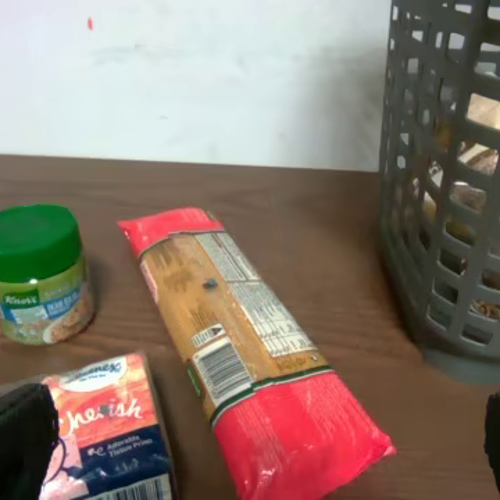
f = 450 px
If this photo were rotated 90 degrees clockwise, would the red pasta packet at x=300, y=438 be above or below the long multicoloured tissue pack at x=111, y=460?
below
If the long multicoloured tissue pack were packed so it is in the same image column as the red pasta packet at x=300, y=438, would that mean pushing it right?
yes
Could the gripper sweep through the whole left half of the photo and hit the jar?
yes
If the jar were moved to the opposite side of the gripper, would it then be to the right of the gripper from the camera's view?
yes
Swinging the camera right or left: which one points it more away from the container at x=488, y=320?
left
